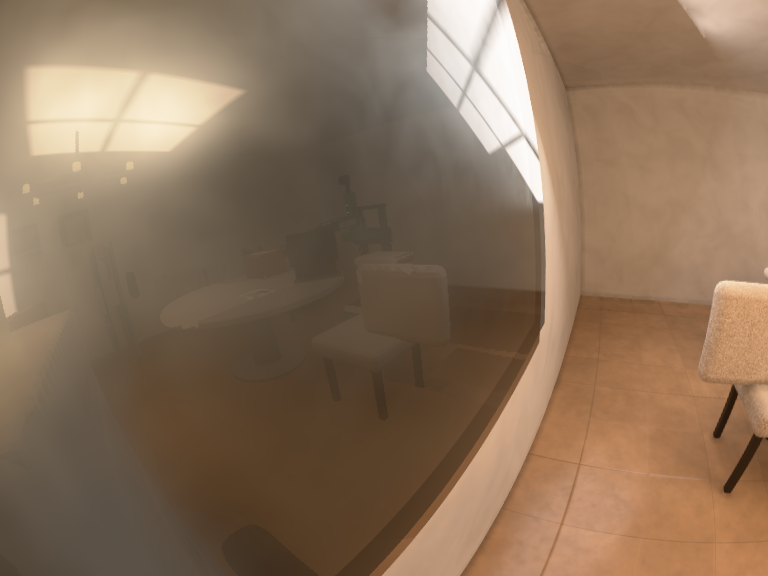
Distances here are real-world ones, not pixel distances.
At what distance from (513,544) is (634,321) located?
275.4 cm

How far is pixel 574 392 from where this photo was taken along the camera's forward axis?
1.85 metres

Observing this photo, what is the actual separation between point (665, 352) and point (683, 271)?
5.133 ft

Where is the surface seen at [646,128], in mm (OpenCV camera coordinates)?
(3037, -1845, 2480)

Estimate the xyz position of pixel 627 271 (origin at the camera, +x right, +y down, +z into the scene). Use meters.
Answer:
(2.991, -0.203, 3.130)

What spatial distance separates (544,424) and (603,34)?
2943 millimetres

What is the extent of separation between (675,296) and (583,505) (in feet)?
10.85

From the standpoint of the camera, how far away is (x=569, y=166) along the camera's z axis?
227.0 centimetres

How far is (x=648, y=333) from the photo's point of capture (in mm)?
2312

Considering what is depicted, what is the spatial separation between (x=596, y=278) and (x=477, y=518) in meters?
3.60

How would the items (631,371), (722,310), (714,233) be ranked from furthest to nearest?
1. (714,233)
2. (631,371)
3. (722,310)

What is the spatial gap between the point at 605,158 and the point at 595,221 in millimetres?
790

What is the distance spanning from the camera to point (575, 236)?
2593 millimetres

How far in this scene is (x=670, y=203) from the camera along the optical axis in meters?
2.56

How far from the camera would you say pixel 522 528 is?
101.2 centimetres

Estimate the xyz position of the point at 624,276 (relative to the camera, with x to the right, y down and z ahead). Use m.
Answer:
(2.971, -0.142, 3.169)

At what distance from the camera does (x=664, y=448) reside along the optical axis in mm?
1116

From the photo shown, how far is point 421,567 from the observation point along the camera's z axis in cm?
55.1

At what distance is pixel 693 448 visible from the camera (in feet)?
3.31

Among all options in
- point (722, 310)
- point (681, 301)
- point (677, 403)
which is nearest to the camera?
point (722, 310)

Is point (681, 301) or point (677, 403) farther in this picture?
point (681, 301)

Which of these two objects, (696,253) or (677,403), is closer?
(677,403)

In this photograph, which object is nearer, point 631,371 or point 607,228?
point 631,371
